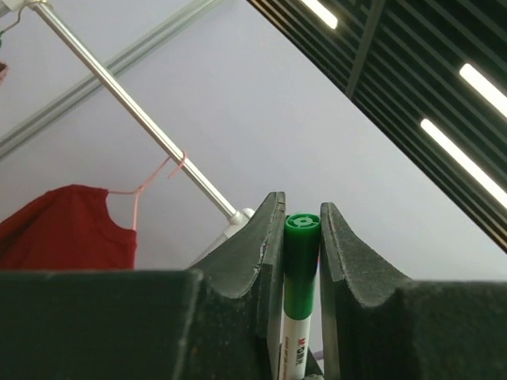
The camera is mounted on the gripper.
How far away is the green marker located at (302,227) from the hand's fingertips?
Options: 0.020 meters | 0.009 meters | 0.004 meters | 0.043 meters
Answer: 0.020 meters
